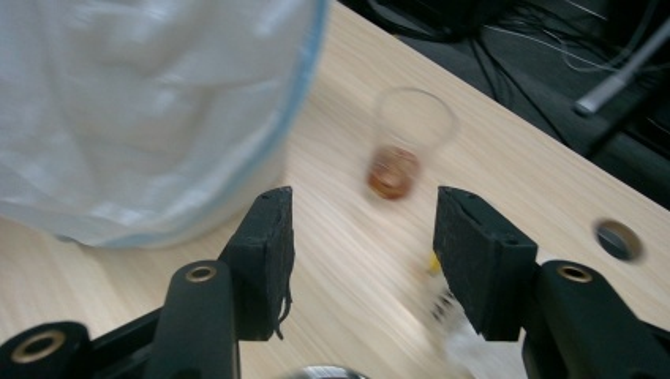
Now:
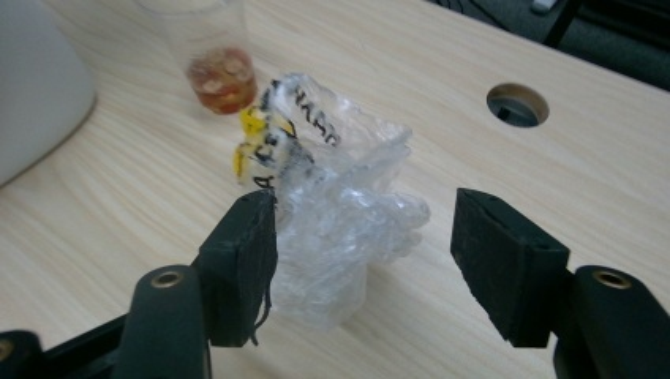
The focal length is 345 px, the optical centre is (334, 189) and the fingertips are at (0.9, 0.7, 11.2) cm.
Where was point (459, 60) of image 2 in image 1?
[568, 189]
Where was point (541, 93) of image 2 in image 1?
[636, 233]
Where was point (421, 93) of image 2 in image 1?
[540, 213]
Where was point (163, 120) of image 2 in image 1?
[338, 193]
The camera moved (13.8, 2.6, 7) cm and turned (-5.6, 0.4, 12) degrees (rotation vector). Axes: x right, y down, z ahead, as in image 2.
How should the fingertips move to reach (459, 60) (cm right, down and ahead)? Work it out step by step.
Match in image 1: (568, 189)
Lens distortion: small
With the camera's turn undone = (568, 189) rotated by (5.6, -0.4, -12) degrees = (559, 107)
Disparity in x = 559 - 459 = 100 px
Pixels from centre = 559 - 334 = 225 px
Depth = (focal length * move right - pixels from centre * move ahead) / disparity = (345 * 13.8 - 225 * 7) / 100 = (4761 - 1575) / 100 = 3186 / 100 = 31.9 cm
Right of the camera = (x - centre x) * depth / focal length = (459 - 334) * 31.9 / 345 = 11.6 cm
Down from the camera = (y - centre y) * depth / focal length = (60 - 189) * 31.9 / 345 = -11.9 cm
From the fingertips = (right, down, depth) - fingertips = (11.6, -11.9, 31.9) - (0.9, 0.7, 11.2) = (10.7, -12.6, 20.7) cm
Would closing now pinch that exact spot? no
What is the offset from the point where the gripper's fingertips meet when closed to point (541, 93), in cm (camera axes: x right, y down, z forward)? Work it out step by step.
Match in image 1: (636, 233)
Lens distortion: small
With the camera's turn undone = (636, 233) rotated by (5.6, -0.4, -12) degrees = (631, 136)
Disparity in x = 631 - 541 = 90 px
Pixels from centre = 631 - 334 = 297 px
Depth = (focal length * move right - pixels from centre * move ahead) / disparity = (345 * 13.8 - 297 * 7) / 90 = (4761 - 2079) / 90 = 2682 / 90 = 29.8 cm
Right of the camera ~ 18.1 cm
Down from the camera ~ -8.3 cm
From the fingertips = (right, down, depth) - fingertips = (18.1, -8.3, 29.8) - (0.9, 0.7, 11.2) = (17.2, -9.0, 18.6) cm
Would closing now pinch that exact spot? no
